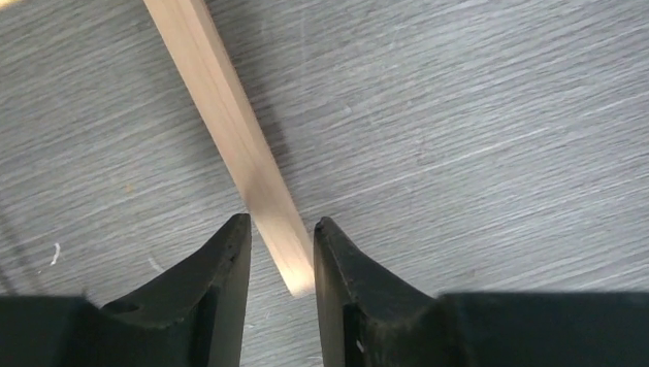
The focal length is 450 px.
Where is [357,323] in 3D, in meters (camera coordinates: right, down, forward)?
(0.005, 0.020, 0.065)

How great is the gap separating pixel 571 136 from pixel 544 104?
0.020 meters

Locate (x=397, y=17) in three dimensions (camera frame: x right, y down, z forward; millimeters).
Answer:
(25, -58, 156)

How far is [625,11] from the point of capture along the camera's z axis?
0.543 ft

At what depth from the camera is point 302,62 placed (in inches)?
6.25

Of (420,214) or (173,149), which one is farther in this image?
(420,214)

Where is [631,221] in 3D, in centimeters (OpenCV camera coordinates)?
(13.8, 1.7, 21.1)

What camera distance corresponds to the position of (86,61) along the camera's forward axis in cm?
14.8

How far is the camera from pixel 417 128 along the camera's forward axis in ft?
0.579

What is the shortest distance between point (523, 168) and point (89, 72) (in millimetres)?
174

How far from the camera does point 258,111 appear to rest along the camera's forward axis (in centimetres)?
16.5

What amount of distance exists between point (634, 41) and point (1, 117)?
23.5 centimetres

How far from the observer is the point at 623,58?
0.174m

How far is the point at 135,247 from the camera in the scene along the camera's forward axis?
0.186 meters

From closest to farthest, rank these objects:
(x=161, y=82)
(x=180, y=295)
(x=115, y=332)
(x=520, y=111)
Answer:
(x=115, y=332)
(x=180, y=295)
(x=161, y=82)
(x=520, y=111)

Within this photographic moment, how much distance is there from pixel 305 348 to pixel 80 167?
137mm

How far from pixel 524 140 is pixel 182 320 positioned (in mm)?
164

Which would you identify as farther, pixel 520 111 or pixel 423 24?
pixel 520 111

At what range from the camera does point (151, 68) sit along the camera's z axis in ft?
0.501

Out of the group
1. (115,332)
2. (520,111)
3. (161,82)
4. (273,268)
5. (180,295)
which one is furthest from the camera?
(273,268)

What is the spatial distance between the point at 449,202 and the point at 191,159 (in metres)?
0.109

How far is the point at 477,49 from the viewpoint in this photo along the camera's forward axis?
0.541ft
